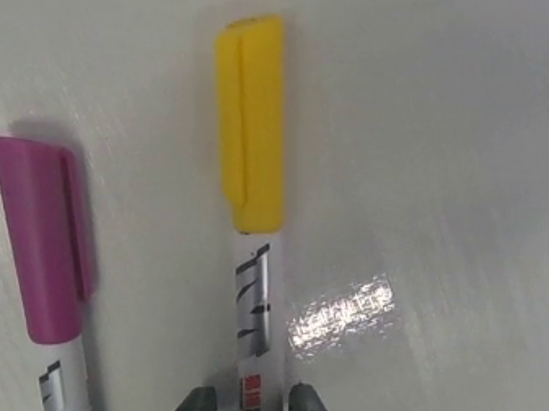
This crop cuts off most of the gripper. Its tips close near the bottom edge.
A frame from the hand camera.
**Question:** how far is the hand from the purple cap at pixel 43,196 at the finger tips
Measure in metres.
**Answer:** Approx. 0.064 metres.

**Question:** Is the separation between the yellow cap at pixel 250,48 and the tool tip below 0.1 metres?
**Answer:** Yes.

